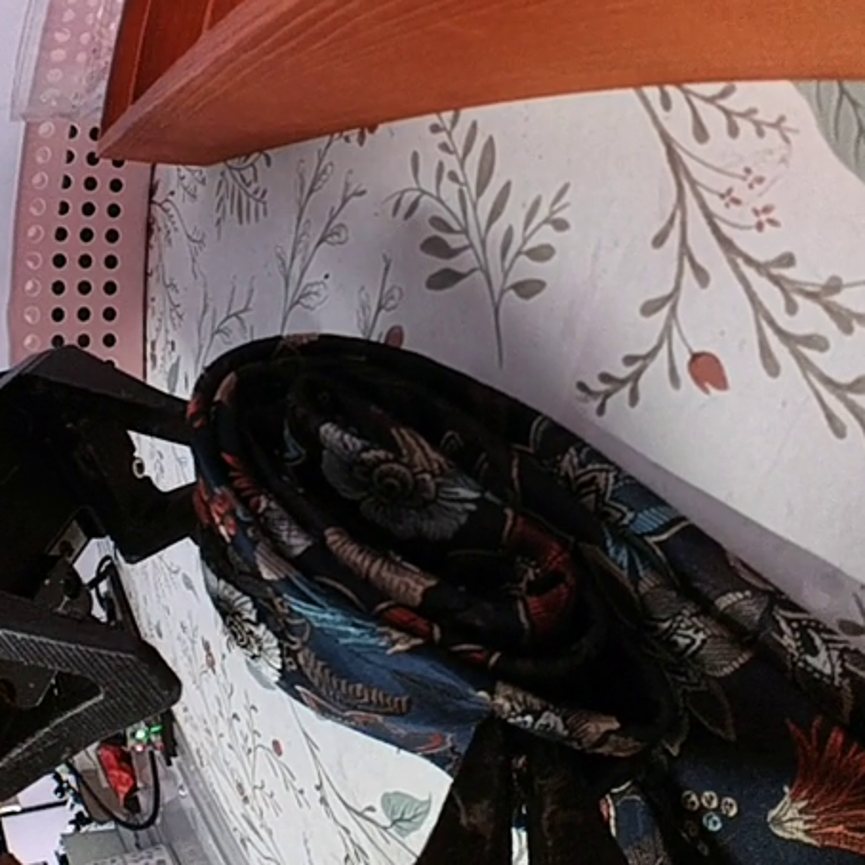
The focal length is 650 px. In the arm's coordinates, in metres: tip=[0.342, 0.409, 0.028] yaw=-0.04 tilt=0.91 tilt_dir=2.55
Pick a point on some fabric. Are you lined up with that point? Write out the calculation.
Fabric: pixel (454, 580)
Spot straight below the gripper: (579, 708)
Error right in the picture ≈ -0.005 m
Error up in the picture ≈ 0.027 m
Picture right, in the arm's axes = (cos(yaw), sin(yaw)) = (cos(-0.04), sin(-0.04)) = (0.999, -0.040)
Picture up, in the arm's axes = (-sin(yaw), cos(yaw)) = (0.040, 0.999)
Move = error right * picture right + error up * picture up = -0.005 * (0.999, -0.040) + 0.027 * (0.040, 0.999) = (-0.004, 0.027) m
Goal = tip + move = (0.342, 0.409) + (-0.004, 0.027) = (0.338, 0.436) m
Distance to move = sqrt((-0.004)^2 + 0.027^2) = 0.027 m
Lined up (within 0.02 m)? 0.027 >= 0.02, so no
